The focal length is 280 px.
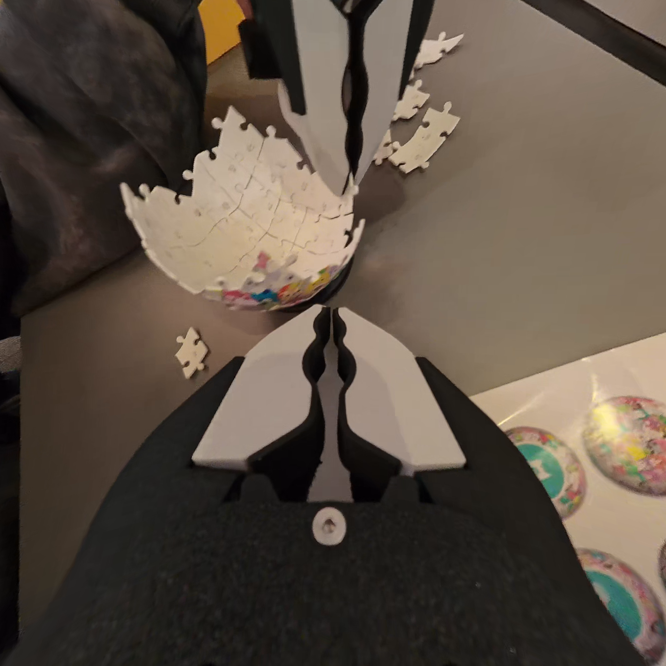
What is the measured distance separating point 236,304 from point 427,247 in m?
0.138

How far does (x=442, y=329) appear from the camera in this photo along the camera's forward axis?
0.597 feet

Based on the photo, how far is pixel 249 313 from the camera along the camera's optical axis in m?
0.228

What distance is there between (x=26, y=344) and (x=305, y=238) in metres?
0.326

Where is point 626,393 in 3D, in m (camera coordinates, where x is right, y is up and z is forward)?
(0.153, -0.032, 0.146)

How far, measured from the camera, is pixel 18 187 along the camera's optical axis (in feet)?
0.782

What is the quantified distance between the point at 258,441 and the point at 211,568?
2.6 cm

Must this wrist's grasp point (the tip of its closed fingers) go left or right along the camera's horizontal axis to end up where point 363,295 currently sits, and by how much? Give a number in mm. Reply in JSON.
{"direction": "right", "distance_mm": 23}

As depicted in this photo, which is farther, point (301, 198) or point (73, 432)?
point (73, 432)

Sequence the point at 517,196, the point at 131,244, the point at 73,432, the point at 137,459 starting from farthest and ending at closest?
the point at 131,244 → the point at 73,432 → the point at 517,196 → the point at 137,459

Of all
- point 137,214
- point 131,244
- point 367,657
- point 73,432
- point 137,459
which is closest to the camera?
point 367,657

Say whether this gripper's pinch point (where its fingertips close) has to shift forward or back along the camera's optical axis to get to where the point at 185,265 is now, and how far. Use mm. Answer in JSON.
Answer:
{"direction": "forward", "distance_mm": 22}

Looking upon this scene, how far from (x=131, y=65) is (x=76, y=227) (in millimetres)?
139

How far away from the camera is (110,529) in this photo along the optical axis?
2.03 inches

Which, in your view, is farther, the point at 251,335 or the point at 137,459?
the point at 251,335

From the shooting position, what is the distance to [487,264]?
0.185 metres

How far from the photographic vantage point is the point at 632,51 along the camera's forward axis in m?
0.196

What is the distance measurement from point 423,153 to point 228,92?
251 millimetres

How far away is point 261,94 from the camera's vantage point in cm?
30.0

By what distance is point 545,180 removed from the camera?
0.189m

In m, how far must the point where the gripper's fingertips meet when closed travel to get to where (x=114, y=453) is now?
0.224

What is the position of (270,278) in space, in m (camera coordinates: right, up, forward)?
(-0.029, 0.025, 0.130)

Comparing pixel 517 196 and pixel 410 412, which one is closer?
pixel 410 412

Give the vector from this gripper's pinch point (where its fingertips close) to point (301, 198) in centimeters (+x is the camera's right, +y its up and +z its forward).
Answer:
(-2.3, 9.0, 6.6)

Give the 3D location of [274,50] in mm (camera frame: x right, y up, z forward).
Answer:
(-25, 124, 122)

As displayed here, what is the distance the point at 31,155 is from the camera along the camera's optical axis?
21.8cm

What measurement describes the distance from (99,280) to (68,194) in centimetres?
8.7
